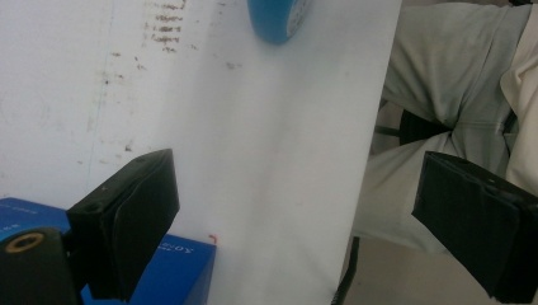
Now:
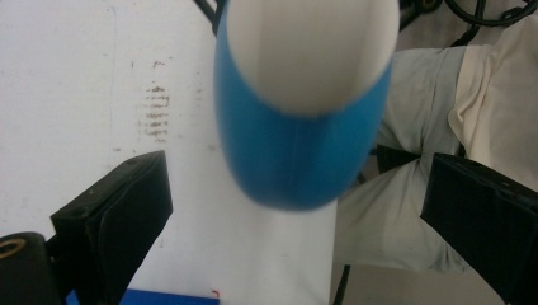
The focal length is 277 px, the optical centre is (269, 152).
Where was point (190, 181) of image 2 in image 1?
[200, 102]
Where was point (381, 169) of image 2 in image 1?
[402, 141]
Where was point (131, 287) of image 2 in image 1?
hidden
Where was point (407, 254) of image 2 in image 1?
[426, 231]
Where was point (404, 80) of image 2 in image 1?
[454, 33]
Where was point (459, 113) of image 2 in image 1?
[518, 74]
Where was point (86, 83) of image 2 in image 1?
out of view
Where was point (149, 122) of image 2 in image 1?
[158, 26]
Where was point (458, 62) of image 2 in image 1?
[525, 17]
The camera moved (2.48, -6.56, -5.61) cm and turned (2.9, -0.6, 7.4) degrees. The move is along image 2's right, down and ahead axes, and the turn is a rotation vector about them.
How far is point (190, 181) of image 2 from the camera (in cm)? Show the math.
In image 1: (200, 102)
Lens distortion: small
Without the rotation = (200, 102) rotated by (-2.9, 0.6, -7.4) degrees = (199, 125)
Disparity in y = 125 - 181 = -56 px
Pixels from centre = 125 - 152 = -27 px
Depth = (focal length × move down - pixels from centre × move ahead) / disparity = (277 × (-6.56) - (-27) × (-5.61)) / (-56) = (-1817.12 - 151.47) / (-56) = -1968.59 / (-56) = 35.2 cm
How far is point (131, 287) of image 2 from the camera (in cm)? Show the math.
In image 1: hidden, so can't triangulate
Depth ≈ 35.9 cm
